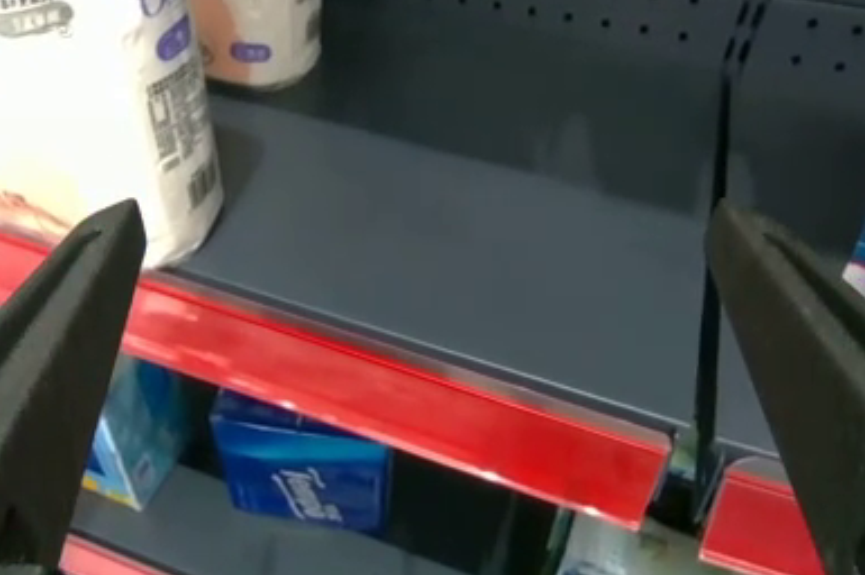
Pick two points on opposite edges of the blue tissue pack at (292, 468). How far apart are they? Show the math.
Real size ≈ 13.8 cm
Opposite edges: (216, 444), (385, 498)
Size in pixels = √((385 - 216)² + (498 - 444)²) = 177 px
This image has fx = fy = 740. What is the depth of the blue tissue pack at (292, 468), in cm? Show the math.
Distance from the camera = focal length · real size / size in pixels = 740 · 13.8 / 177 = 57.7 cm
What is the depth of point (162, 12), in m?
0.269
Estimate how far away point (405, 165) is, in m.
0.383
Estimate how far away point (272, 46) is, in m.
0.426
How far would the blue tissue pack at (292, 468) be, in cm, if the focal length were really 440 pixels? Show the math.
Distance from the camera = focal length · real size / size in pixels = 440 · 13.8 / 177 = 34.3 cm
